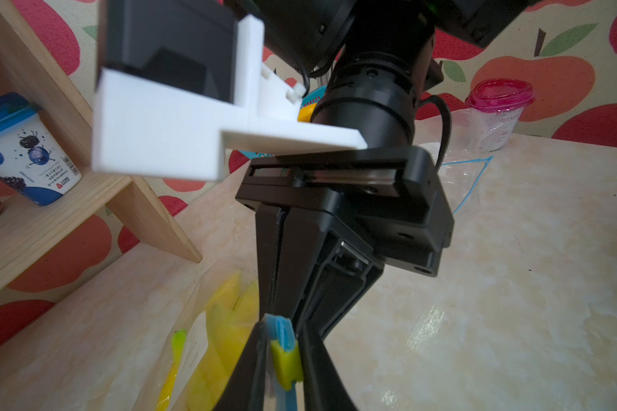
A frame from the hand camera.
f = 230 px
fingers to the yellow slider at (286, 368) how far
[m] The distance separating the yellow slider at (286, 368) from the fingertips is 0.025 meters.
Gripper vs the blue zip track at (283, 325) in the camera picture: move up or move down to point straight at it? Aiming the end effector at the blue zip track at (283, 325) requires, in the camera image, a move up.
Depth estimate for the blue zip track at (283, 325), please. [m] The blue zip track at (283, 325) lies at roughly 0.077 meters from the camera.
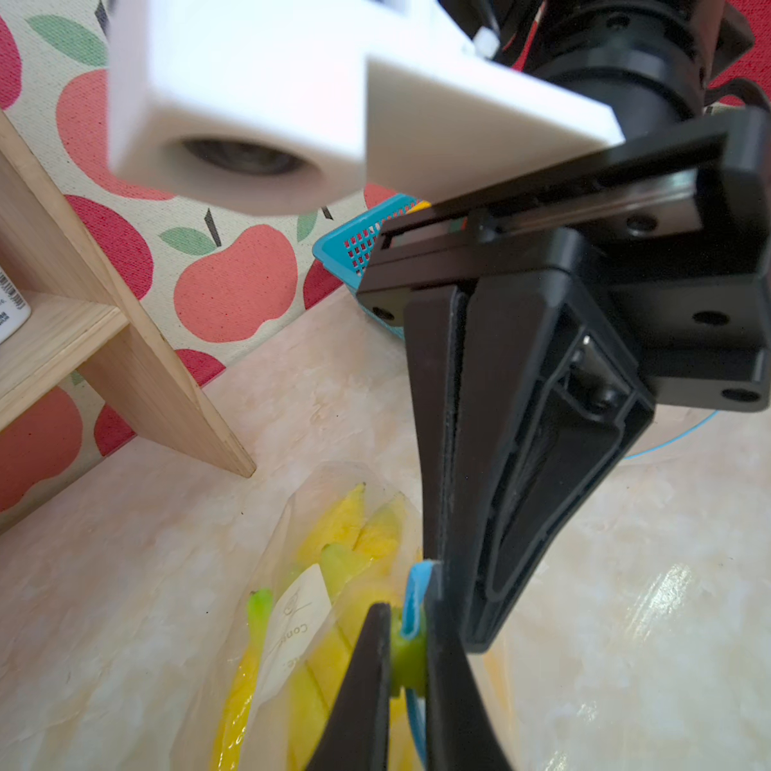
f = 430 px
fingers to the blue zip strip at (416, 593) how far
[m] The distance separating the blue zip strip at (416, 593) from the fingertips is 0.011 meters.
